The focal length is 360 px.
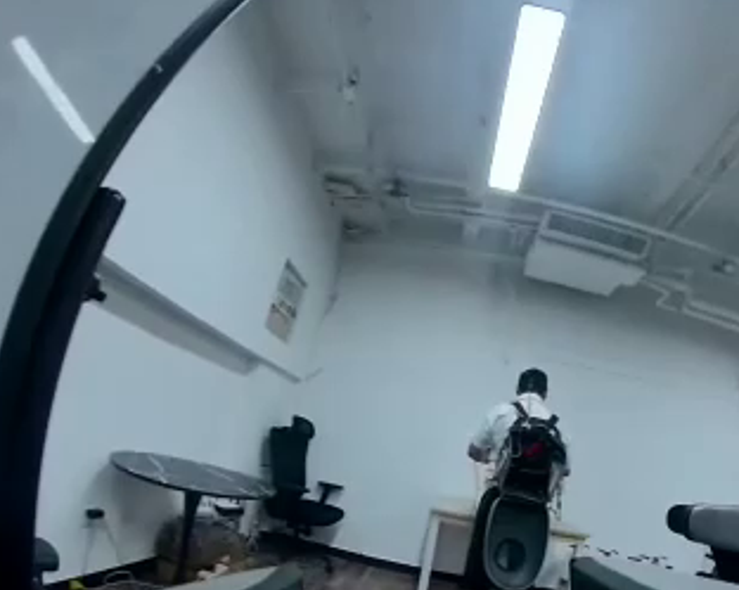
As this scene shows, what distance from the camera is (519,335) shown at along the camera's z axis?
3.322 m

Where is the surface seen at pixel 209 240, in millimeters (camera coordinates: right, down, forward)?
(-896, -326, 2051)

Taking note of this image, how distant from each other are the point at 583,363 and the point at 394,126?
108.13 inches

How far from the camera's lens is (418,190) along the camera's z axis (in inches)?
131.56

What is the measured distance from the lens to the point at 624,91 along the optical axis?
2.045 m

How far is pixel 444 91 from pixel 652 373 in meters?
3.223

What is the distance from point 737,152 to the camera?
186.3cm

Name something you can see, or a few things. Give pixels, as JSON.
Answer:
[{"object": "backpack", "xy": [515, 479]}]

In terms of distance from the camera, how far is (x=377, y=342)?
3556mm

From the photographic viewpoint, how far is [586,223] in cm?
279.3

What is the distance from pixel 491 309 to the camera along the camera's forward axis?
3.489 metres

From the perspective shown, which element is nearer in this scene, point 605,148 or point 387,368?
point 605,148

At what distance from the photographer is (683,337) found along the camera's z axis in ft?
9.725

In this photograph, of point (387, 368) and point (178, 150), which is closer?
point (178, 150)

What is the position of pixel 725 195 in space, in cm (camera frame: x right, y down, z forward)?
(307.5, -113.7, 233.3)

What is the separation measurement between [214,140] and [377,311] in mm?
2222

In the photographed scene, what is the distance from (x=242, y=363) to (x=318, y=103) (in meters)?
1.957

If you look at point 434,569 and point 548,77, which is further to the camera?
point 434,569
